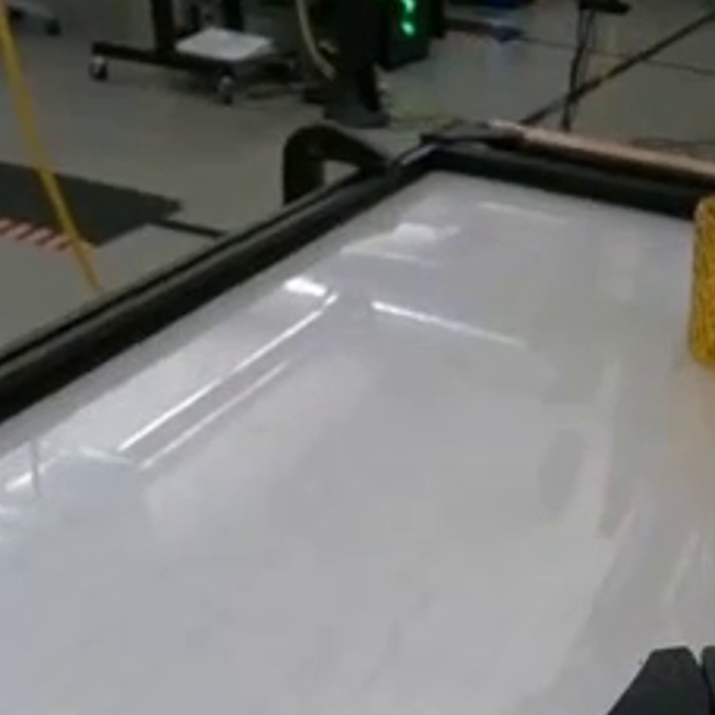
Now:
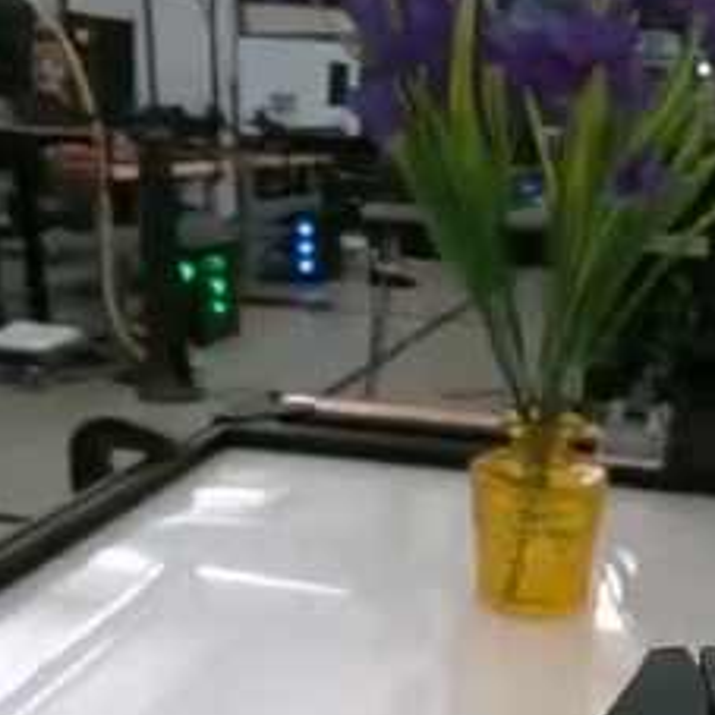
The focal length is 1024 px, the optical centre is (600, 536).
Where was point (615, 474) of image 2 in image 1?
out of view
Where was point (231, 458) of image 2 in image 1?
[438, 182]
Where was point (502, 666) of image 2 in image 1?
[708, 421]
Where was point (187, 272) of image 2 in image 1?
out of view
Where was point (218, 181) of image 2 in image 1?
out of view
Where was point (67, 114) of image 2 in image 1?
out of view
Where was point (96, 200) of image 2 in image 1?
out of view
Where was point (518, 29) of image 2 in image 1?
out of view
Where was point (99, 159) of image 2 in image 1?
out of view
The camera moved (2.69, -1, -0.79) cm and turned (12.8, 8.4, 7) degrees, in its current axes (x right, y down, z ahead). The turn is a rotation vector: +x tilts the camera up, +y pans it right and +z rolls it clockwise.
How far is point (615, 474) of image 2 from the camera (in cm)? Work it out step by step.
In image 1: out of view, so can't triangulate
Depth ≈ 76.4 cm
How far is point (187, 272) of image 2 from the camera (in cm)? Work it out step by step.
In image 1: out of view, so can't triangulate
Depth ≈ 482.9 cm
